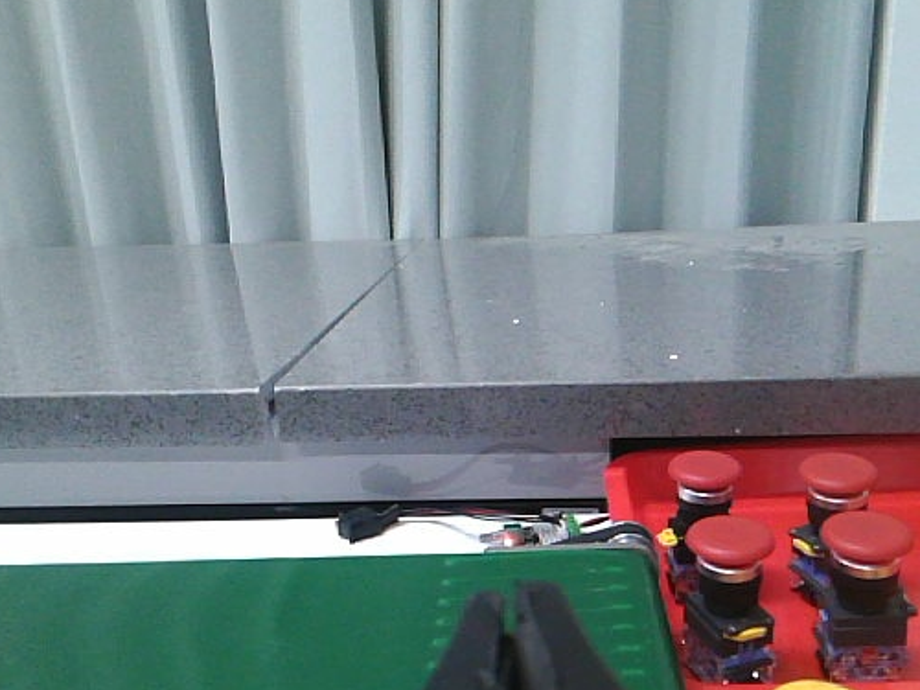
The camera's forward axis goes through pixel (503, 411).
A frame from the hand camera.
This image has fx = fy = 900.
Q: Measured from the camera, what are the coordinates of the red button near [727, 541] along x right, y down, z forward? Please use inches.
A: (3.9, 2.3, 15.7)
